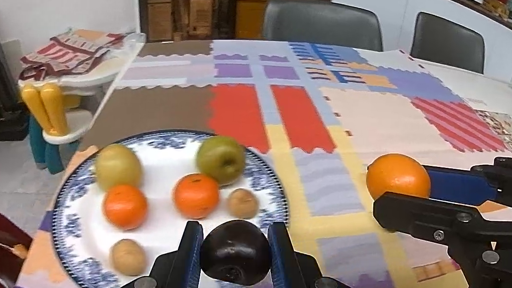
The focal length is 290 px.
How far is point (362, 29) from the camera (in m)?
0.728
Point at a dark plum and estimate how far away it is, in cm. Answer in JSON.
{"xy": [235, 252], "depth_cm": 10.3}
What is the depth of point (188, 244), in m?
0.103
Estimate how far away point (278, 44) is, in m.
0.660
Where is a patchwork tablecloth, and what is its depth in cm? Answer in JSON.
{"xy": [381, 128], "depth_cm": 39.6}
